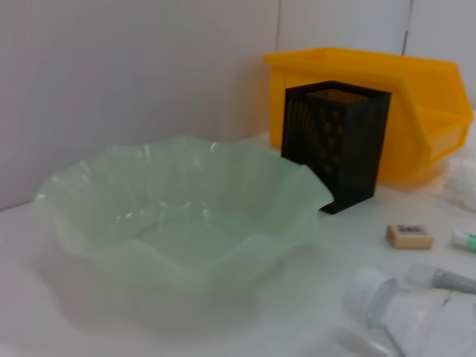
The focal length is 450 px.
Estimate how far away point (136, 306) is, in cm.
30.7
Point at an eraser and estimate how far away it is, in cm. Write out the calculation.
Pixel: (402, 237)
Edge pixels: (410, 225), (410, 248)
Apparent size = 248 − 225 = 23 px
True size ≈ 2.1 cm
Depth = focal length × true size ÷ apparent size = 450 × 2.1 ÷ 23 = 41.1 cm
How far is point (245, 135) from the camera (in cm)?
64.4
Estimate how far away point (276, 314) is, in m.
0.304
